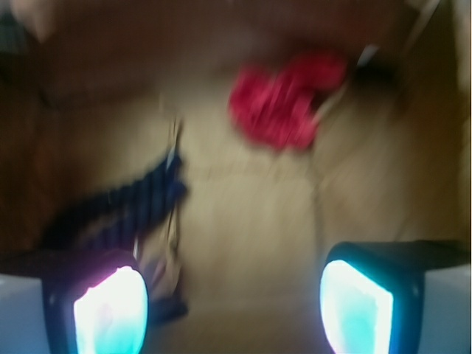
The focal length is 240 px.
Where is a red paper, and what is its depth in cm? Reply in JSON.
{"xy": [284, 106], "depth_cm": 15.7}
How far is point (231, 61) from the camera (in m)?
0.176
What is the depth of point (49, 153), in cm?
17.2
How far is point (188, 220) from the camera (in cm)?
17.4
